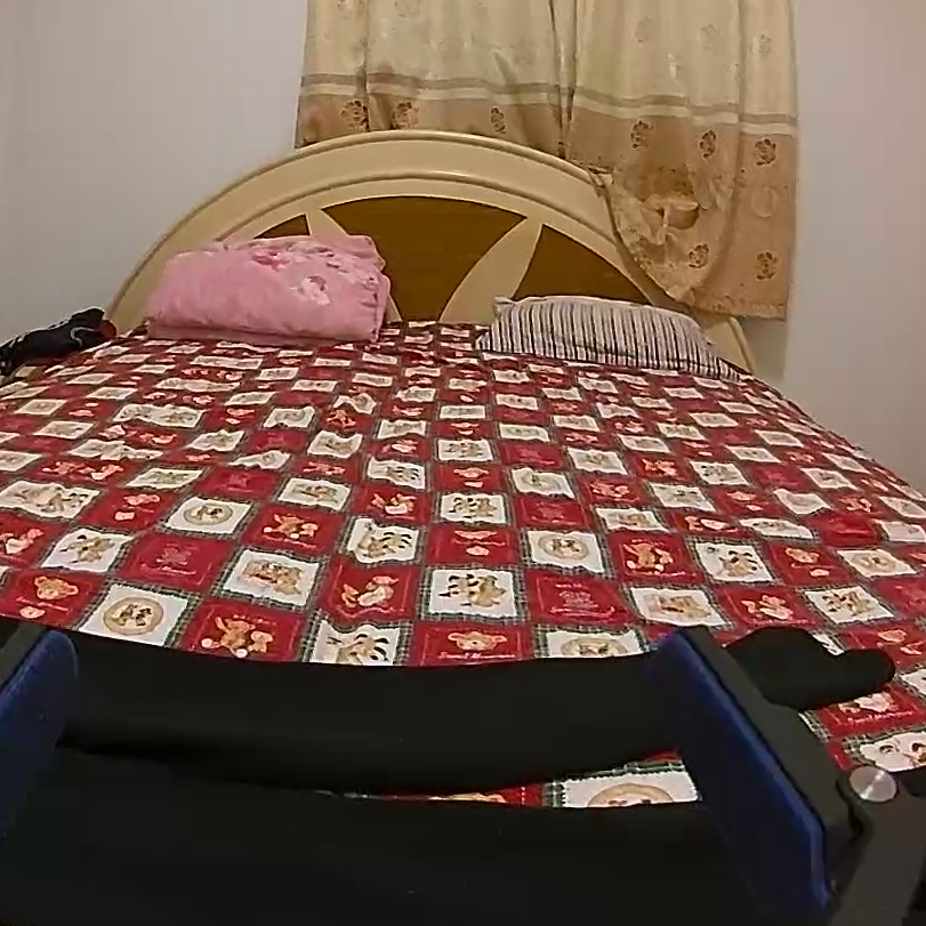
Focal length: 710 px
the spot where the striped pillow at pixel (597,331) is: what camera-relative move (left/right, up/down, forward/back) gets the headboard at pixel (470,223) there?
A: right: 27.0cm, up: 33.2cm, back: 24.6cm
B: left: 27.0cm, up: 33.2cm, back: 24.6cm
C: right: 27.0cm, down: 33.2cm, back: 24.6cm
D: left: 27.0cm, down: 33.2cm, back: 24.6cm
C

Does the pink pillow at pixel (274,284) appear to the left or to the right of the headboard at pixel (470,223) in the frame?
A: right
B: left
B

